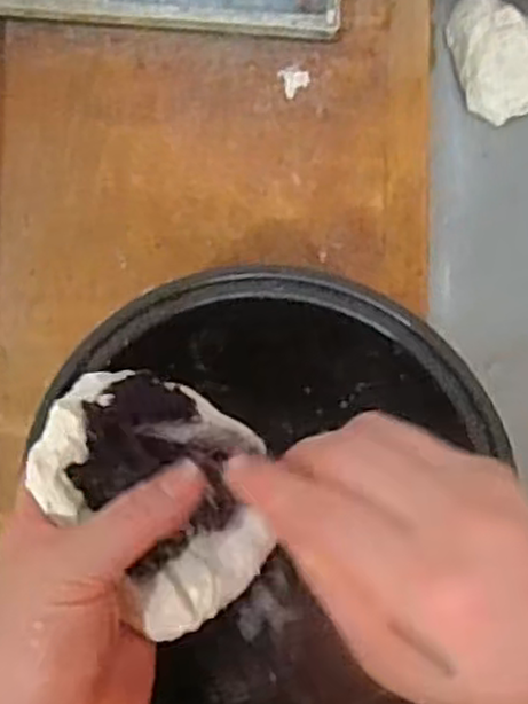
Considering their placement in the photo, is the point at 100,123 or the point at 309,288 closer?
the point at 309,288

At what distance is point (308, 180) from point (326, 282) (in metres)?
0.18

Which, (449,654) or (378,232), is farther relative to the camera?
(378,232)

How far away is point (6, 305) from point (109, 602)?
301mm

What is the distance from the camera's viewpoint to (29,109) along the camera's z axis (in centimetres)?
62.0

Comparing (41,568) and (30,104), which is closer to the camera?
(41,568)

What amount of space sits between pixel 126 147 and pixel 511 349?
30.3 cm

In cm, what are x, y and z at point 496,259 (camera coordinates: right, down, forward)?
(16.6, -6.6, 65.4)

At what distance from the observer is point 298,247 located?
0.60 m

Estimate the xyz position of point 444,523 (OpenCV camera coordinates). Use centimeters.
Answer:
(5.6, 5.3, 28.2)

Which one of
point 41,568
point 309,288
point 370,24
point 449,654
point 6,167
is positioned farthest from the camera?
point 370,24

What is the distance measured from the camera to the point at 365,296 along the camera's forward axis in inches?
17.93

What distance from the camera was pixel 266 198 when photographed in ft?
2.01

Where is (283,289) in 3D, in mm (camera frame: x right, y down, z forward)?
(9, -32, 457)

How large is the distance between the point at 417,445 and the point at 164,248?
33.0 cm

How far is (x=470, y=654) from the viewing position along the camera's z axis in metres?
0.28

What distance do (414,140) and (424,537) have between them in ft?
1.37

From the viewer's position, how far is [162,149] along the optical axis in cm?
61.8

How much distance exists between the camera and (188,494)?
0.34 metres

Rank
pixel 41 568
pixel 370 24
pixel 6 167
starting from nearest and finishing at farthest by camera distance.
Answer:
1. pixel 41 568
2. pixel 6 167
3. pixel 370 24

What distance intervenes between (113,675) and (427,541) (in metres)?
0.13

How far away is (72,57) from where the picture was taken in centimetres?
63.7

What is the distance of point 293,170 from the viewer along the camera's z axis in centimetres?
62.4
